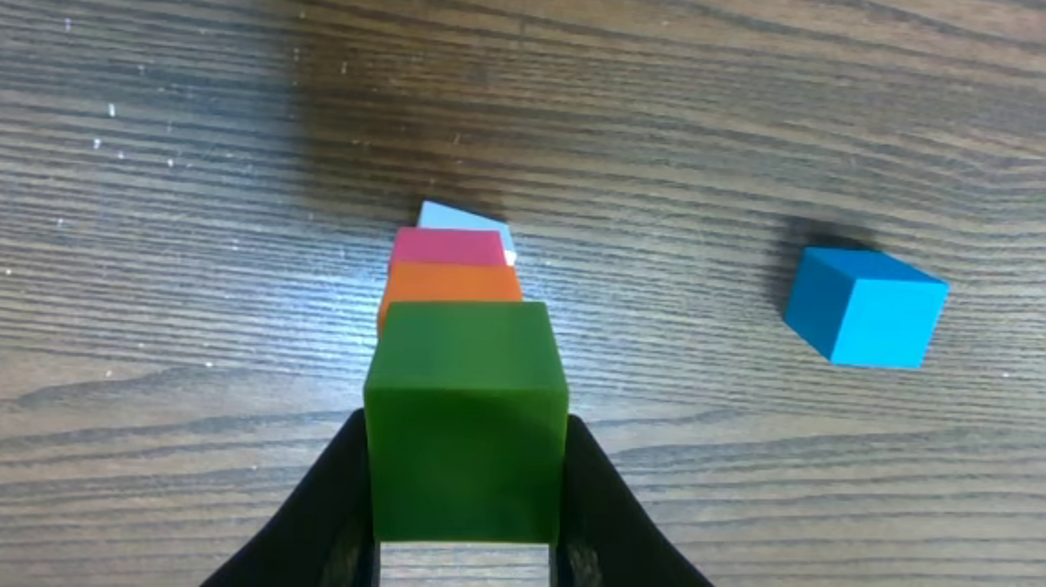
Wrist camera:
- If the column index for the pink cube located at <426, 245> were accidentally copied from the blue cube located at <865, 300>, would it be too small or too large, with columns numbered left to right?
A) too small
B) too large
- B) too large
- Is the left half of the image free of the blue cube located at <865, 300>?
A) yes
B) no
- A) yes
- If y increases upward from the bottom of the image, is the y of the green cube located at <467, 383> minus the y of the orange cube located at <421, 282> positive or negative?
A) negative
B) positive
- A) negative
